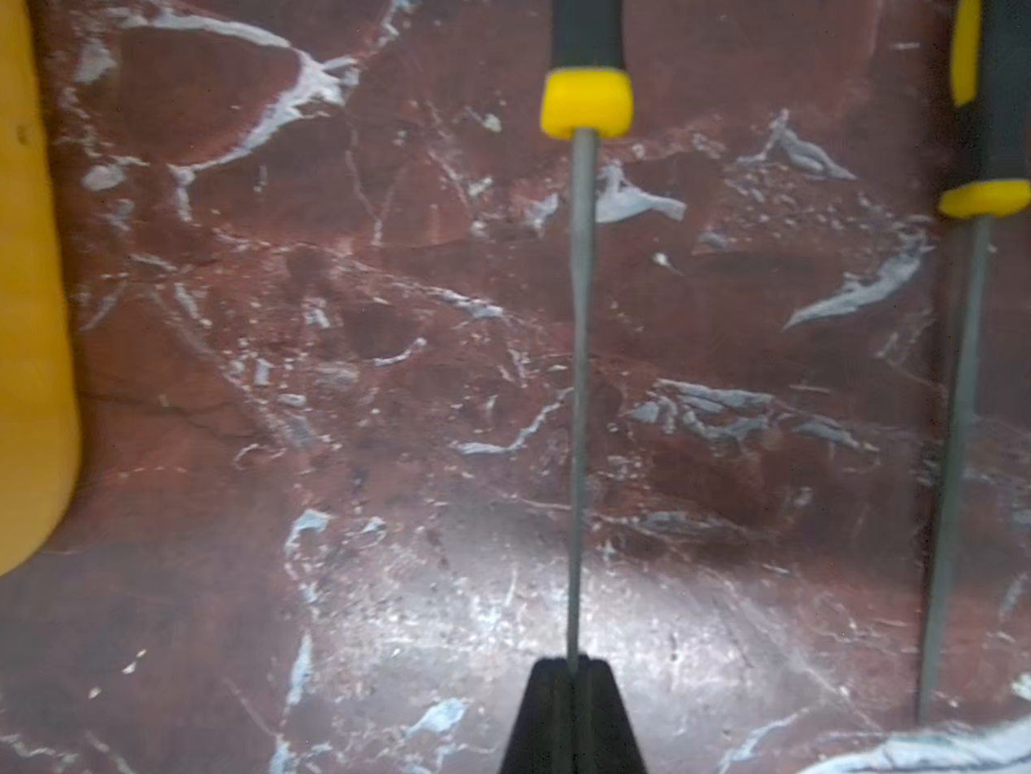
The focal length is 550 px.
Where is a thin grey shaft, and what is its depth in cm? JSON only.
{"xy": [964, 388], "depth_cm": 12.7}
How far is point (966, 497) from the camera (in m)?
0.134
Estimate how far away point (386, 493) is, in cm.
15.6
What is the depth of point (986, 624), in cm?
13.4
